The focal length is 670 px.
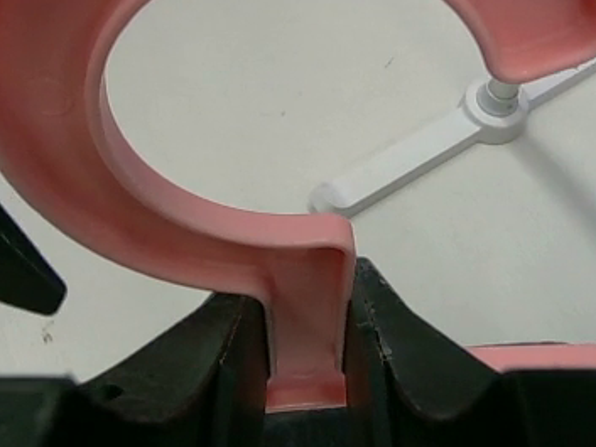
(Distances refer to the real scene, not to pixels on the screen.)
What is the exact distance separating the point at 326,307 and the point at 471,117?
1.586 feet

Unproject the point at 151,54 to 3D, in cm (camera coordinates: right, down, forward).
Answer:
(-14.1, -16.2, 63.0)

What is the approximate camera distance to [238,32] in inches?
25.18

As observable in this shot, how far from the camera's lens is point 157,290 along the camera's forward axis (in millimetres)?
530

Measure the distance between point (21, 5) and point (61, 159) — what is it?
0.022m

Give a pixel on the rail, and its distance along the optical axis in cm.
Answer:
(498, 118), 56.4 cm

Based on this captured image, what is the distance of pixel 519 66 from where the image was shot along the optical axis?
0.266 feet

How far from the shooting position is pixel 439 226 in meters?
0.551

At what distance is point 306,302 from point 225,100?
509mm

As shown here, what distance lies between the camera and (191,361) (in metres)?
0.087

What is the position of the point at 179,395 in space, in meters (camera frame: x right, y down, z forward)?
(-0.013, 0.018, 0.073)

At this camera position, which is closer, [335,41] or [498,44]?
[498,44]

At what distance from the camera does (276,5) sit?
654 mm

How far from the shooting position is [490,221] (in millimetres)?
551

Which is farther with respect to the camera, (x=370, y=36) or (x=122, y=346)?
(x=370, y=36)

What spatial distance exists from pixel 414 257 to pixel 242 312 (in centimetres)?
44.5

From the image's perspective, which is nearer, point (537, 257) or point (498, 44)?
point (498, 44)

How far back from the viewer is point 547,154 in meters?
0.578
